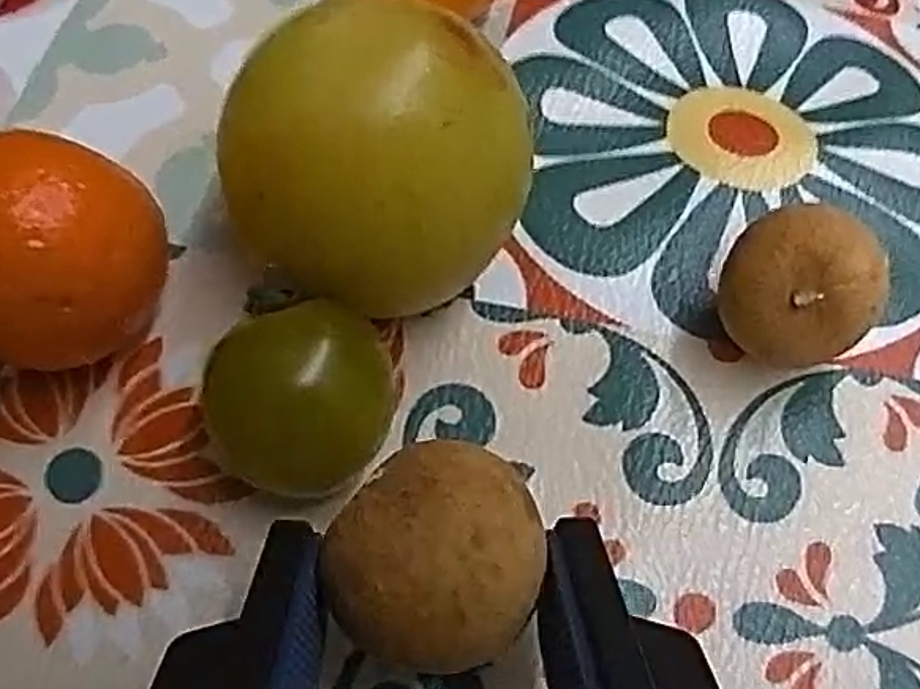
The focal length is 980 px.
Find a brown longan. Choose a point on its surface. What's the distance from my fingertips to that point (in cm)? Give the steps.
Where the fingertips would meet: at (440, 556), depth ≈ 12.9 cm
Brown longan: at (435, 577), depth ≈ 10.4 cm
Forward = object depth - fingertip depth = 10.4 - 12.9 = -2.5 cm
Right of the fingertips ≈ -0.1 cm
Down from the fingertips ≈ -0.5 cm
Distance = √(forward² + right² + down²) = √((-2.5)² + (-0.1)² + (-0.5)²) = 2.6 cm
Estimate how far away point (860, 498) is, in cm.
14.2
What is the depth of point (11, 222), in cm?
13.2
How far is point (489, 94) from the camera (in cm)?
13.5
